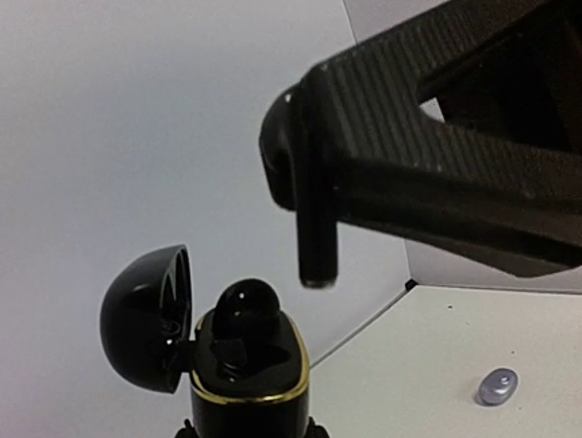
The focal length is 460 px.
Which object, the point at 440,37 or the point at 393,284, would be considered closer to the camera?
the point at 440,37

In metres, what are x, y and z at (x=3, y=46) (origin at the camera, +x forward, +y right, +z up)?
(0.473, -0.362, 0.220)

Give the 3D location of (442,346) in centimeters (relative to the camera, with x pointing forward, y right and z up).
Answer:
(74.4, 26.3, -21.9)

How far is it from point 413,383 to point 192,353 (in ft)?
2.164

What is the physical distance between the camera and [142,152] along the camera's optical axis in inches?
24.27

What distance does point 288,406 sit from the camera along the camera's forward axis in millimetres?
81

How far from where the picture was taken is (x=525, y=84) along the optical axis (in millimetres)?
87

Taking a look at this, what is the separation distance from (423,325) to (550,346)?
10.38 inches

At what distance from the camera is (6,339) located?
478 millimetres

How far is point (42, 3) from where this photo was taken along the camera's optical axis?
1.659 ft

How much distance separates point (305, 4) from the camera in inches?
33.58

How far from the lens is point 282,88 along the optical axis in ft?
2.639

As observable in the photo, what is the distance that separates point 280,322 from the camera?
9.6cm

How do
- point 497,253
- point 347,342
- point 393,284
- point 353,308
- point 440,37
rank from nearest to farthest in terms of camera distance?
point 440,37, point 497,253, point 347,342, point 353,308, point 393,284

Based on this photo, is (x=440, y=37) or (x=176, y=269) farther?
(x=176, y=269)

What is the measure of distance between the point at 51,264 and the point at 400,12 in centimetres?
78.6

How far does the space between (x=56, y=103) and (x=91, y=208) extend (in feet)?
0.485

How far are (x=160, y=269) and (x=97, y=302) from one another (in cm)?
53.1

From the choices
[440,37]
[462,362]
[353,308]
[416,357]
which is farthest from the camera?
[353,308]

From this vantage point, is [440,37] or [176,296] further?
[176,296]

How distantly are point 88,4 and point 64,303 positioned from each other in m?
0.414

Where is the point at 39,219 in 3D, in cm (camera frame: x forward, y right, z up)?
(51.5, -31.4, -0.2)

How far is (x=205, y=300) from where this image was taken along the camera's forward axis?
2.254 feet
